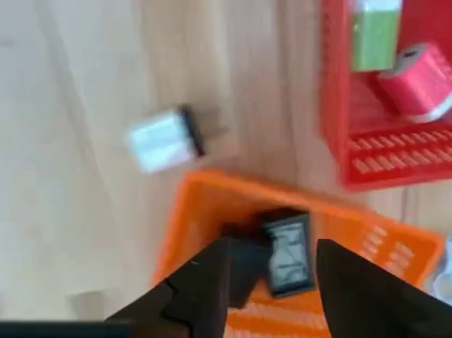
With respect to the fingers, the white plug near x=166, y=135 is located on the left.
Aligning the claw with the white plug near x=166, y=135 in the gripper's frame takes 1.9 in left and 0.8 in up.
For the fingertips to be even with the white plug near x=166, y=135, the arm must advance 3.2 in.
